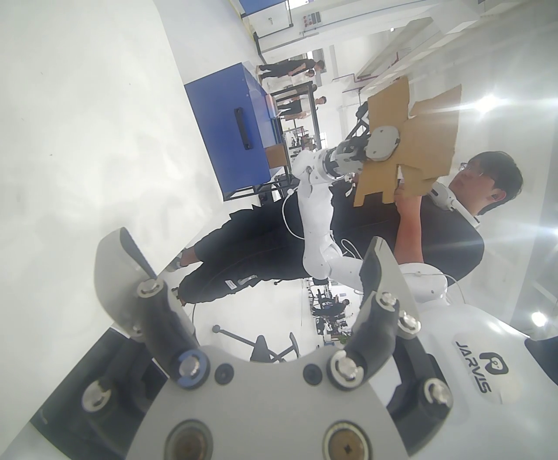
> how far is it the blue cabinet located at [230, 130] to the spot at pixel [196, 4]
3.03 m
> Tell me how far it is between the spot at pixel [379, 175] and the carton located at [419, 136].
0.07 m
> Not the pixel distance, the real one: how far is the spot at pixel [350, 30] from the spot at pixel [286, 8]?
1.52 m
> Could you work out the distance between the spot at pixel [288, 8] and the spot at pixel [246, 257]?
6.10 m
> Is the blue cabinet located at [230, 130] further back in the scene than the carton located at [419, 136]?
yes
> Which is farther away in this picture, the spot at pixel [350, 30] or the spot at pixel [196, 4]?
the spot at pixel [350, 30]
